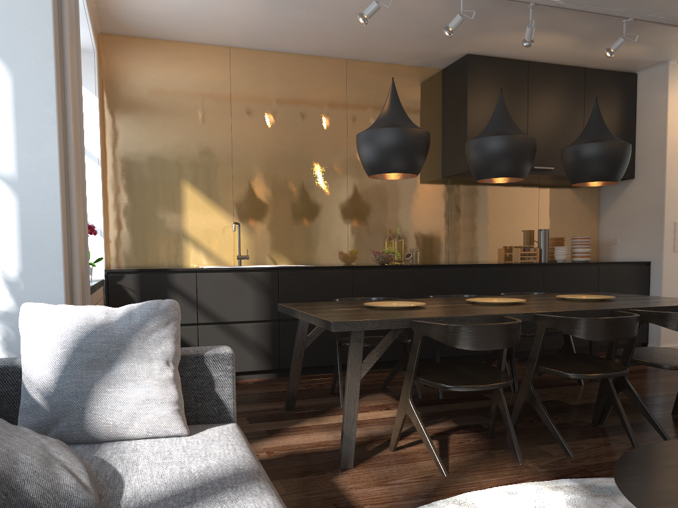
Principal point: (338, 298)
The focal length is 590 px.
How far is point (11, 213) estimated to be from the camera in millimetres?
2108

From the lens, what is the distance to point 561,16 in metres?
4.50

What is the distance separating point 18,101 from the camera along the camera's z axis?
2.09 m

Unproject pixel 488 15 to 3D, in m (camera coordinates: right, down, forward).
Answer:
(1.14, -2.15, 4.46)

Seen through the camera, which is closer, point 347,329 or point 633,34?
point 347,329

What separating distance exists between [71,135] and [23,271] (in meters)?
0.56

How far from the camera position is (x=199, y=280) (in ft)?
14.5

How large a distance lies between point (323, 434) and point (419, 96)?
3772 mm

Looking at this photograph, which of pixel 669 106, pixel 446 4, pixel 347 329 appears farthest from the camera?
pixel 669 106

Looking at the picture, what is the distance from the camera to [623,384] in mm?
3192

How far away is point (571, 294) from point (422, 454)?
1989 millimetres

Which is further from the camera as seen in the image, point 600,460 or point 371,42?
point 371,42

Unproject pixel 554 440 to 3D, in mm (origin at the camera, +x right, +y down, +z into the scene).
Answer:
(1125, 743, 3056)

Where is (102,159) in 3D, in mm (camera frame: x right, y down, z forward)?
(-1936, -1140, 4801)

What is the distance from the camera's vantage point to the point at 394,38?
16.1ft

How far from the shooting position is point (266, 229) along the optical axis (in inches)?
208

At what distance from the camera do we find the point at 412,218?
5.73m

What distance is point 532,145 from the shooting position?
3334mm

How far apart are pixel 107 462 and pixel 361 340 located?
143 cm

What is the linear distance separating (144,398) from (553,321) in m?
1.98

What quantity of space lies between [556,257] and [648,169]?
1212mm

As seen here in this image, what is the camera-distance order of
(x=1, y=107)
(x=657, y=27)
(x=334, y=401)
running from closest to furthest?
1. (x=1, y=107)
2. (x=334, y=401)
3. (x=657, y=27)

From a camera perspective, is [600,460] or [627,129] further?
[627,129]
